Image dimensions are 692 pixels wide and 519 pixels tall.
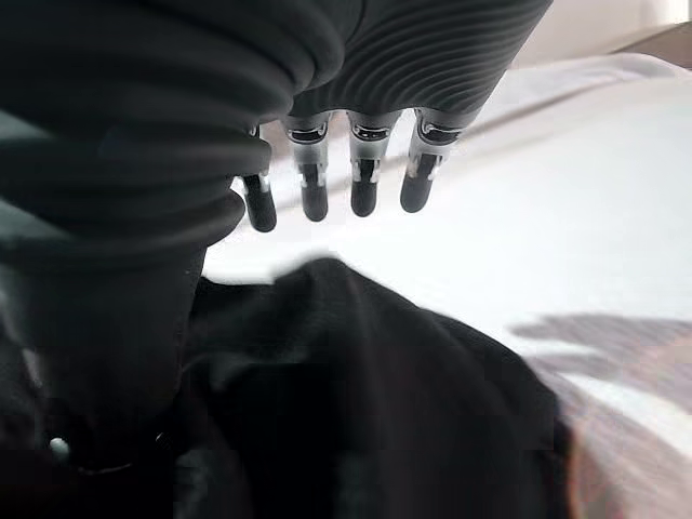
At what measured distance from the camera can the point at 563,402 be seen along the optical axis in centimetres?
20.4

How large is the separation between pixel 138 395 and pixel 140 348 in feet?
0.044

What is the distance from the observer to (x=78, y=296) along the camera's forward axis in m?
0.058

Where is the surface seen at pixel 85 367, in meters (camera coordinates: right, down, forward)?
(-0.046, 0.017, 0.065)

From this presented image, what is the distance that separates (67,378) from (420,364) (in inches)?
4.03

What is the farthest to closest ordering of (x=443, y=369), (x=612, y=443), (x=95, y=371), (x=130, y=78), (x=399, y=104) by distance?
(x=612, y=443)
(x=443, y=369)
(x=399, y=104)
(x=95, y=371)
(x=130, y=78)

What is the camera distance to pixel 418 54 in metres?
0.075

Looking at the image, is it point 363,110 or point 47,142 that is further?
point 363,110

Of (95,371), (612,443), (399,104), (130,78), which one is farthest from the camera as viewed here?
(612,443)

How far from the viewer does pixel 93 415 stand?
0.238 feet

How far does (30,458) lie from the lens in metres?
0.083

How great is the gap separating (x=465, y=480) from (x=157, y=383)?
9.7 centimetres

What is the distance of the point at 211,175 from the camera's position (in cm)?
6.0

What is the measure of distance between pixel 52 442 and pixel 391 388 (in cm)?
8.8

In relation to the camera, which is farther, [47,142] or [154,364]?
[154,364]

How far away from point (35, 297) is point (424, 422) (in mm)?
106

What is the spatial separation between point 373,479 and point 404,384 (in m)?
0.032

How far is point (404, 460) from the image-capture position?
0.101 meters

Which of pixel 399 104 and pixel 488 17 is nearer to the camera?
pixel 488 17

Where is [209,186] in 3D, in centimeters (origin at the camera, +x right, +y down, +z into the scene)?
(-2.2, -1.6, 6.2)

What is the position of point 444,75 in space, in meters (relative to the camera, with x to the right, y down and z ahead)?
(0.027, -0.048, 0.082)

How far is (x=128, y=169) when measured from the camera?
0.163 ft

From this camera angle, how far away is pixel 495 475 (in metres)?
0.115
